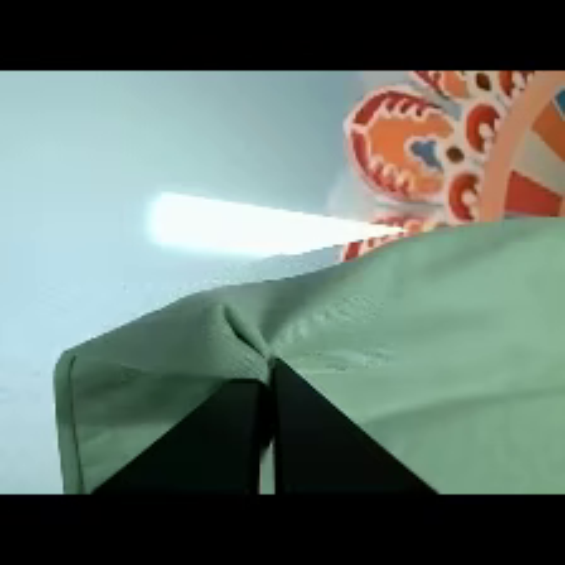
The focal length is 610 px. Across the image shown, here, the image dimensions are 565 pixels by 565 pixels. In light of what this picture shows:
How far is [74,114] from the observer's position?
0.255 m

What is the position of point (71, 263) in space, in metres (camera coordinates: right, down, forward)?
(-0.080, -0.012, 0.253)

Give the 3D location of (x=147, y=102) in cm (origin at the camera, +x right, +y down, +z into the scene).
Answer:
(-5.1, -8.4, 26.6)

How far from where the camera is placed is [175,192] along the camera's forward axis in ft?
0.884

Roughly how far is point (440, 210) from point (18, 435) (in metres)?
0.229

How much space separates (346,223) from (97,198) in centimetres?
11.9

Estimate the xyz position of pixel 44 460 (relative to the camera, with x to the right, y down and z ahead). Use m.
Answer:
(-0.091, 0.070, 0.251)

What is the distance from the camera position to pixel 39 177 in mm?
250

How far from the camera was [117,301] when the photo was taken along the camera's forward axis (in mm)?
260

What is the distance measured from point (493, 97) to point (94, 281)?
0.767ft

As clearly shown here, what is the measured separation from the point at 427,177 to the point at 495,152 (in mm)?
47

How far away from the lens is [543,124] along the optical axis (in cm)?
34.2

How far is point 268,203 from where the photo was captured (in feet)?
0.935

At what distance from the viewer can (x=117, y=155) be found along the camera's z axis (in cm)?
26.1

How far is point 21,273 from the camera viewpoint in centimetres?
24.7

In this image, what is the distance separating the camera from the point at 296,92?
0.290 meters

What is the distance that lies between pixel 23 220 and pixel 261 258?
0.341 ft

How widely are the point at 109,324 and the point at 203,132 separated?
0.313 ft
